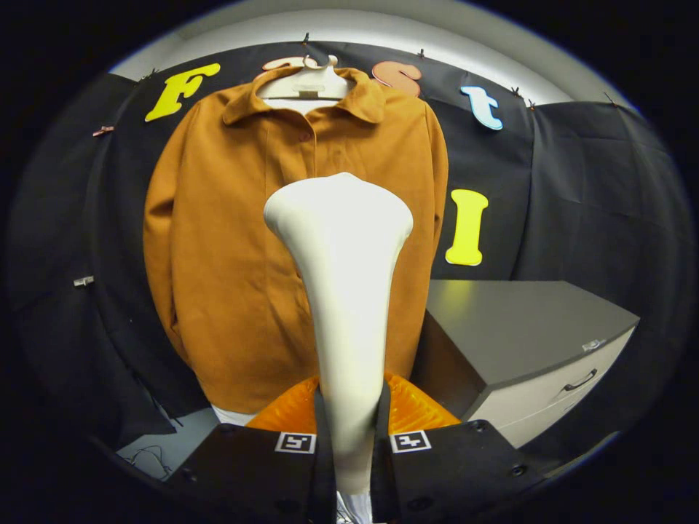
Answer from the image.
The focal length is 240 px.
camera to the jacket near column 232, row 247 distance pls 0.272 metres
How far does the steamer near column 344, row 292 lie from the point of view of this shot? 0.103 metres
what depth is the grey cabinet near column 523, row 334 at 0.219 metres
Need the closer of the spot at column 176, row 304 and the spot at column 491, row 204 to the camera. the spot at column 176, row 304
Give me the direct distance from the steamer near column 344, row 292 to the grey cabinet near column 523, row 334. 0.256 metres
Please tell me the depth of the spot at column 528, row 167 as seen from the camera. 0.751 metres
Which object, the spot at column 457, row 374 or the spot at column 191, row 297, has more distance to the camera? the spot at column 191, row 297
